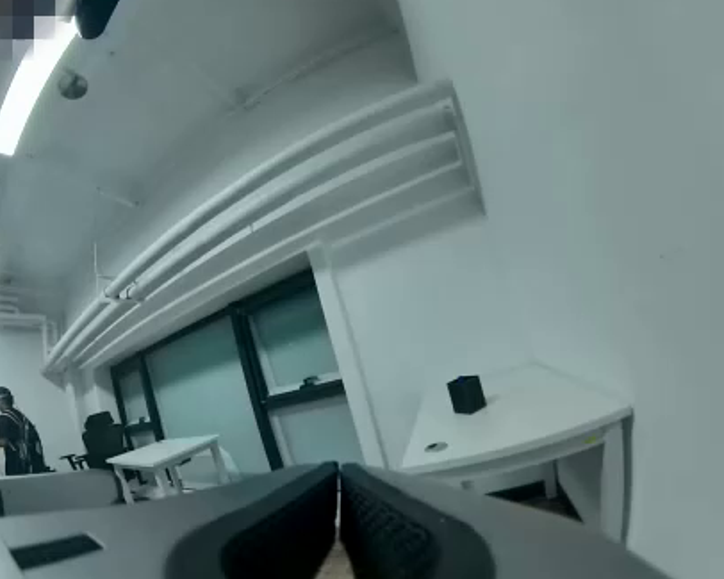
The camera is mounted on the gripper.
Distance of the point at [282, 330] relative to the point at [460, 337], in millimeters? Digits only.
1335

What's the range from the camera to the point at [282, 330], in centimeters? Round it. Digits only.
204

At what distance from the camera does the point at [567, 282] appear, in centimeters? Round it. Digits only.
74

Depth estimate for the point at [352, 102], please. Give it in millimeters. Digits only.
1725

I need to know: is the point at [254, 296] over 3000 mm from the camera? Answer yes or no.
No.

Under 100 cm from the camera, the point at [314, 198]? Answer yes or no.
No.

